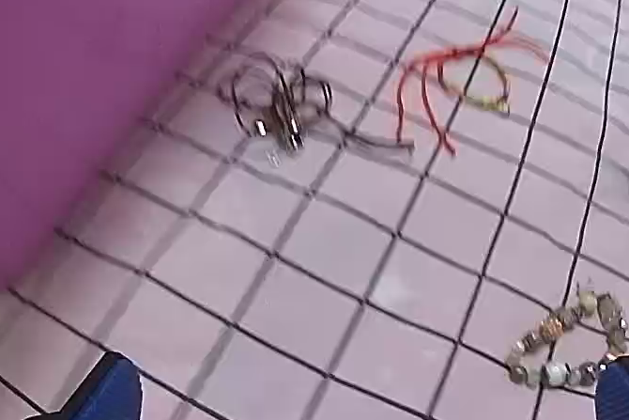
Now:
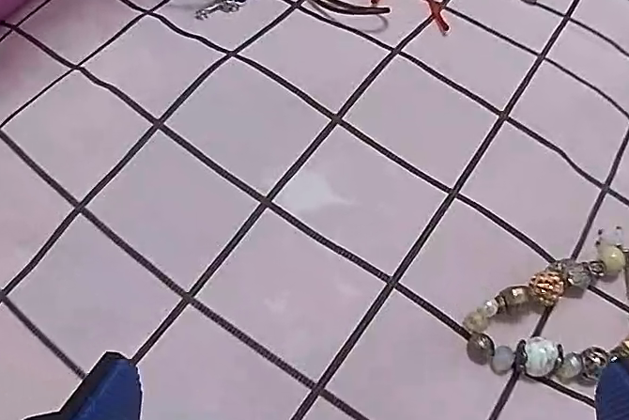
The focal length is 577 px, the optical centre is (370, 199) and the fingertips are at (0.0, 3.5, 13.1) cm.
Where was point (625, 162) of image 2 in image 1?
[587, 232]
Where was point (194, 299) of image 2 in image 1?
[336, 378]
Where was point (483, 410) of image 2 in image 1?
[527, 412]
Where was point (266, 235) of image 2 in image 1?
[370, 326]
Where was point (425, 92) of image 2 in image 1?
[450, 207]
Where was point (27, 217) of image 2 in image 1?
[192, 340]
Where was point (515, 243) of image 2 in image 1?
[526, 303]
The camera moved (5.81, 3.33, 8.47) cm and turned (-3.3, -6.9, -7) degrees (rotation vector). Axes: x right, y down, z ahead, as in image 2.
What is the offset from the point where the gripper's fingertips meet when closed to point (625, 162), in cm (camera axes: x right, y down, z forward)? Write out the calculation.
In image 1: (587, 232)
Lens distortion: too large to triangulate
Depth ≈ 21.0 cm
Right of the camera ≈ 10.0 cm
Down from the camera ≈ -1.5 cm
From the fingertips = (right, down, depth) - fingertips = (10.0, -1.5, 21.0) - (0.0, 3.5, 13.1) = (10.0, -5.0, 7.9) cm
Between the fingers? no
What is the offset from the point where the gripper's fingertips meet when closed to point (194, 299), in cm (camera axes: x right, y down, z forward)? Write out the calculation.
In image 1: (336, 378)
Lens distortion: small
Without the rotation = (336, 378) rotated by (3.3, 6.9, 7) degrees = (386, 341)
Shift in x = 386 - 194 = 192 px
Pixels from centre = 386 - 370 = 16 px
Depth = (focal length × move right - pixels from centre × move ahead) / shift = (577 × 5.81 - 16 × 8.47) / 192 = (3352.37 - 135.52) / 192 = 3216.85 / 192 = 16.8 cm
Right of the camera ≈ -5.3 cm
Down from the camera ≈ 3.0 cm
From the fingertips = (right, down, depth) - fingertips = (-5.3, 3.0, 16.8) - (0.0, 3.5, 13.1) = (-5.3, -0.5, 3.7) cm
Between the fingers? no
